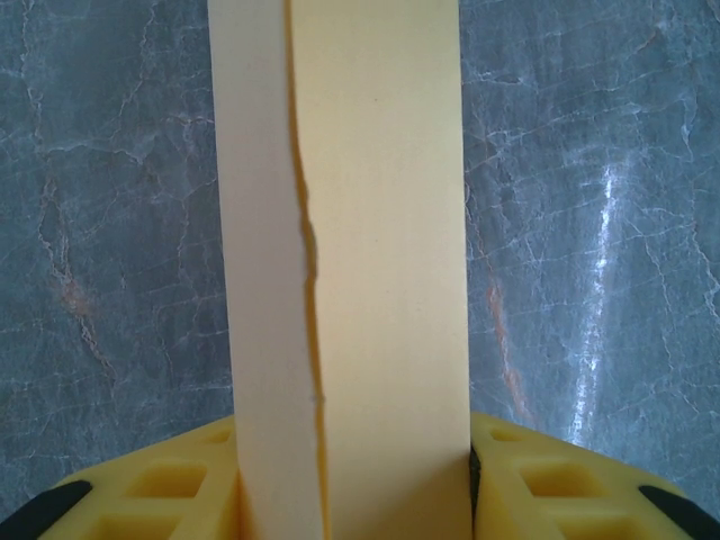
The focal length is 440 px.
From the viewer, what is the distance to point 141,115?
17.9 centimetres

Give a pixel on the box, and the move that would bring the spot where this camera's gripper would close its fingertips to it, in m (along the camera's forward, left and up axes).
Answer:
[370, 224], offset (-0.018, -0.002, 0.043)

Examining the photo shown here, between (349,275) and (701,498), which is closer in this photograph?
(349,275)

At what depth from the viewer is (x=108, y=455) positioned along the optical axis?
175 mm

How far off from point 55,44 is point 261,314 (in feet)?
0.60

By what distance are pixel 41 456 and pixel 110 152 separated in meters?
0.13

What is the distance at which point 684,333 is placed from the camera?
0.17 metres

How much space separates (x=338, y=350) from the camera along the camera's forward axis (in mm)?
73

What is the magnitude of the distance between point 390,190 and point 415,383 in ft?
0.11

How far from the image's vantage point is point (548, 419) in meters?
0.17

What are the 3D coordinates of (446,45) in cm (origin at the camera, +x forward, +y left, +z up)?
(8.1, -1.7, 4.1)

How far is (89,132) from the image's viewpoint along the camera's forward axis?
0.18m

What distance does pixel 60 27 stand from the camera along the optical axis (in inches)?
7.12

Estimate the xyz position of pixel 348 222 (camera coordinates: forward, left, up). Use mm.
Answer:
(75, 1, 8)

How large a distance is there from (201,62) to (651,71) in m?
0.18

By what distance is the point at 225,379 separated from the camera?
17.5 centimetres

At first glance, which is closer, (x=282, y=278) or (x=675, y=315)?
(x=282, y=278)

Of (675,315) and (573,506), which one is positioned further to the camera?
(675,315)
